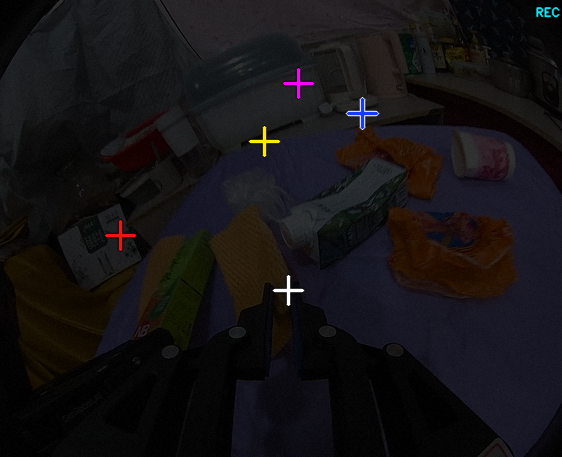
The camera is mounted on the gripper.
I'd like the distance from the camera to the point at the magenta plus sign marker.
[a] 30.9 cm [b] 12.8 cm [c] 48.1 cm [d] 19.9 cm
c
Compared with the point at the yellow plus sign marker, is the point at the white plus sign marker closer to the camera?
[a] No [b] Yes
b
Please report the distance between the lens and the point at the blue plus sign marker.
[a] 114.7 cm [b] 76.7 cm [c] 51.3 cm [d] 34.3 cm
c
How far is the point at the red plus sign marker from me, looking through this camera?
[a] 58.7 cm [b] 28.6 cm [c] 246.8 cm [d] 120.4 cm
a
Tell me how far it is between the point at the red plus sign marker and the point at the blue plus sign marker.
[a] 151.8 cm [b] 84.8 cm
b
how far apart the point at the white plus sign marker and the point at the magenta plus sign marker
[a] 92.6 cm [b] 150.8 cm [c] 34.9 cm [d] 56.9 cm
d
